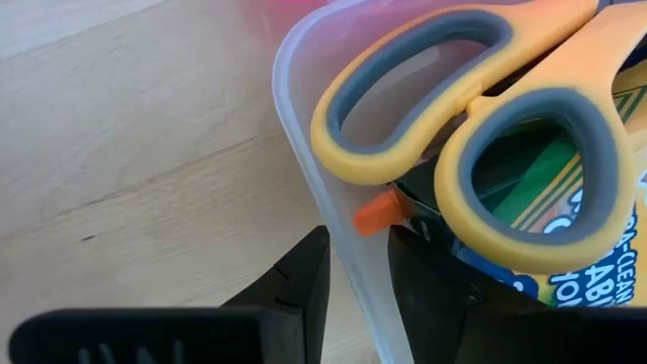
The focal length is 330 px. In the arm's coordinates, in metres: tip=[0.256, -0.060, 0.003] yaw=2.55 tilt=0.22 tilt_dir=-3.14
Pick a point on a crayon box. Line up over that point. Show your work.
Crayon box: pixel (598, 281)
Going straight down, the gripper lands at: (350, 232)
Gap right in the image ≈ 0.054 m
Gap up in the image ≈ 0.001 m
Image right, in the arm's axes = (cos(yaw), sin(yaw)) = (cos(2.55), sin(2.55)) = (-0.830, 0.558)
Image up, in the arm's axes = (-sin(yaw), cos(yaw)) = (-0.558, -0.830)
Move = gap right · image right + gap up · image up = 0.054 · (-0.830, 0.558) + 0.001 · (-0.558, -0.830) = (-0.045, 0.029) m
Goal = tip + move = (0.256, -0.060) + (-0.045, 0.029) = (0.211, -0.031) m
Length of the move = √((-0.045)² + 0.029²) = 0.054 m
Lined up before moving (within 0.02 m)? 0.054 ≥ 0.02, so no
